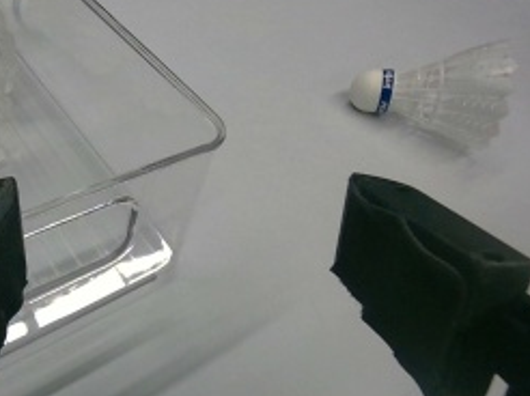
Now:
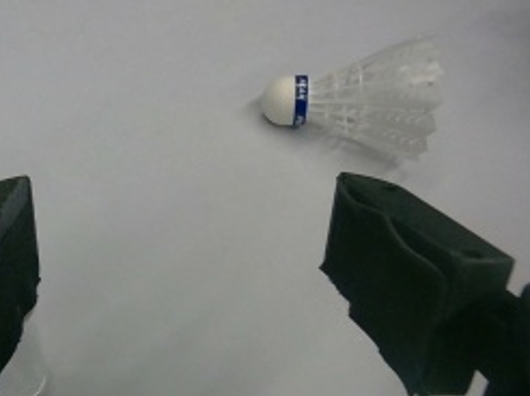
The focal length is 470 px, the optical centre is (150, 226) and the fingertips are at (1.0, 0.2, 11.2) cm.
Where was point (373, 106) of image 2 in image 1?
[452, 95]
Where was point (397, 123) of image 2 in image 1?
[472, 110]
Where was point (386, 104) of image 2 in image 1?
[464, 93]
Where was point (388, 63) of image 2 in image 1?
[468, 59]
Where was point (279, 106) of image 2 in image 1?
[365, 94]
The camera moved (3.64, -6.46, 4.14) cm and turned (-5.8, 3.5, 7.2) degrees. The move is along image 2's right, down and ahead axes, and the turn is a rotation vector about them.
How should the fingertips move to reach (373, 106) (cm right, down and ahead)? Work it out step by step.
In image 1: (452, 95)
Lens distortion: small
With the camera's turn undone = (452, 95) rotated by (5.8, -3.5, -7.2) degrees = (402, 12)
Shift in y = 12 − 106 = -94 px
Pixels from centre = 12 − 226 = -214 px
Depth = (focal length × move down − pixels from centre × move ahead) ÷ shift = (470 × (-6.46) − (-214) × 4.14) ÷ (-94) = (-3036.2 − (-885.96)) ÷ (-94) = -2150.24 ÷ (-94) = 22.9 cm
Right of the camera = (x − centre x) × depth ÷ focal length = (373 − 150) × 22.9 ÷ 470 = 10.9 cm
Down from the camera = (y − centre y) × depth ÷ focal length = (106 − 226) × 22.9 ÷ 470 = -5.8 cm
Offset = (right, down, depth) − fingertips = (10.9, -5.8, 22.9) − (1.0, 0.2, 11.2) = (9.9, -6.0, 11.7) cm
Between the fingers? no
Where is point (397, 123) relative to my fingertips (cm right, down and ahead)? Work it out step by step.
In image 1: (472, 110)
Lens distortion: small
With the camera's turn undone = (472, 110) rotated by (5.8, -3.5, -7.2) degrees = (422, 26)
Shift in y = 26 − 123 = -97 px
Pixels from centre = 26 − 226 = -200 px
Depth = (focal length × move down − pixels from centre × move ahead) ÷ shift = (470 × (-6.46) − (-200) × 4.14) ÷ (-97) = (-3036.2 − (-828)) ÷ (-97) = -2208.2 ÷ (-97) = 22.8 cm
Right of the camera = (x − centre x) × depth ÷ focal length = (397 − 150) × 22.8 ÷ 470 = 12.0 cm
Down from the camera = (y − centre y) × depth ÷ focal length = (123 − 226) × 22.8 ÷ 470 = -5.0 cm
Offset = (right, down, depth) − fingertips = (12.0, -5.0, 22.8) − (1.0, 0.2, 11.2) = (11.0, -5.2, 11.6) cm
Between the fingers? no
